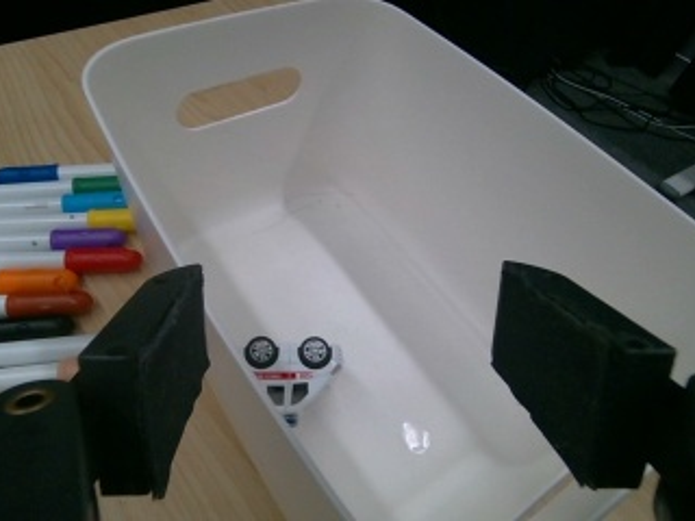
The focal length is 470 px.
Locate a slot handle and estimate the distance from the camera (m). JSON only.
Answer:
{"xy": [237, 96], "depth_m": 0.441}

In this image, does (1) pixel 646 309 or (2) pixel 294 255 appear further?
(2) pixel 294 255

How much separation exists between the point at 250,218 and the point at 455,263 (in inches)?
5.81

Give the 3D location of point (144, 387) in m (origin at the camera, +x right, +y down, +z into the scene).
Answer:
(-0.028, 0.018, 0.064)

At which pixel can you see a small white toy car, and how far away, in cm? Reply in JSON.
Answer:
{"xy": [292, 367], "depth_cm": 27.1}

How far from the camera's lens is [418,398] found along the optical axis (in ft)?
0.922

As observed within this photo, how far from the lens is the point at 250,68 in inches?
10.40

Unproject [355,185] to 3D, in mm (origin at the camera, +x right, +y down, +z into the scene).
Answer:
(5, -57, 362)

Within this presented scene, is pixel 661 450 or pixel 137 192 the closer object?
pixel 661 450

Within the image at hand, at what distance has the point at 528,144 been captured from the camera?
24.4 centimetres

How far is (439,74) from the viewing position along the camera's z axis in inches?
10.53

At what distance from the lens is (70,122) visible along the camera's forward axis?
1.271ft

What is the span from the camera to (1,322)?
0.846 ft

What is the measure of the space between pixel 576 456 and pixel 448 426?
0.674ft

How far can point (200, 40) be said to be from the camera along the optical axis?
23.3 cm

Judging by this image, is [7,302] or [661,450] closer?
[661,450]

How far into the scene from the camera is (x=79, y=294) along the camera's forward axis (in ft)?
0.908

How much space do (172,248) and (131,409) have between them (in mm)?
86

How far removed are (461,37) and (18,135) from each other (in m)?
1.483
